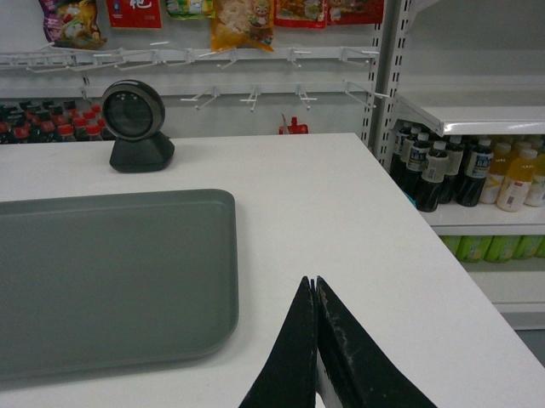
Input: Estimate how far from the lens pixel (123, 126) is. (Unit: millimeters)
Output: roughly 538 mm
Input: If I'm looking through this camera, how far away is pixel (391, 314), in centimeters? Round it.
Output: roughly 31 cm
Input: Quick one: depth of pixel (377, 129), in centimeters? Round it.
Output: roughly 119 cm
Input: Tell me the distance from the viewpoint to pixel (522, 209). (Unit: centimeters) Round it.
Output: roughly 104 cm
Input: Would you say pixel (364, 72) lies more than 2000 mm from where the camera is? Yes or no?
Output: no
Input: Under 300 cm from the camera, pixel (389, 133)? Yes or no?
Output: yes
